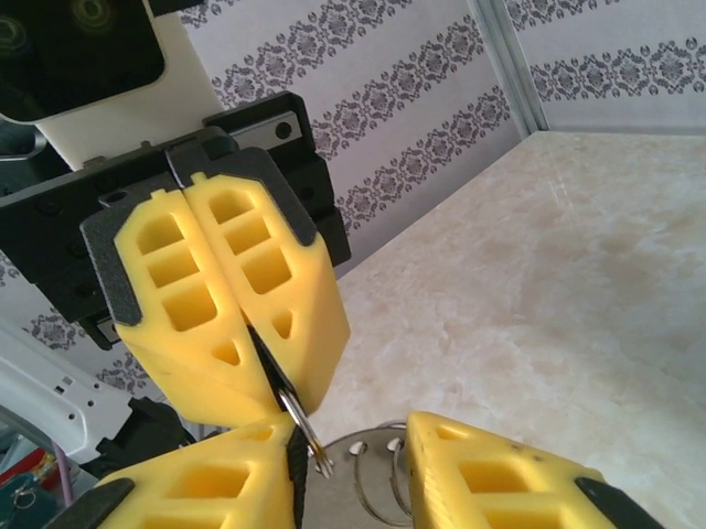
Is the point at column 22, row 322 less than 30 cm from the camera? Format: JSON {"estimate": false}
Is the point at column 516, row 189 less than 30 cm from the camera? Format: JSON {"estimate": false}
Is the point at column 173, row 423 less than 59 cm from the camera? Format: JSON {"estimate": true}
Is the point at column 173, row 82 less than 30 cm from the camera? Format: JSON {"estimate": true}
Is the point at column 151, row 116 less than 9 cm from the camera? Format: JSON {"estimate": false}
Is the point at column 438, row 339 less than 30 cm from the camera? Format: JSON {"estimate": false}
